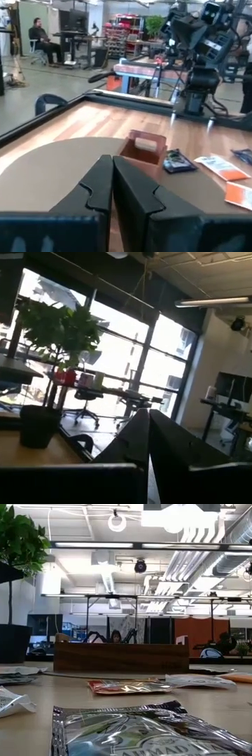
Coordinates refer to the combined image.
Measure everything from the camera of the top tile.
Operator: Tell me whether the tray at (x=143, y=146) is left or right of the end effector.
Robot: right
Operator: How far forward along the gripper's axis does the tray at (x=143, y=146) sit relative to the gripper's fingertips in cm? A rough figure will do. Digits only.
Robot: 32
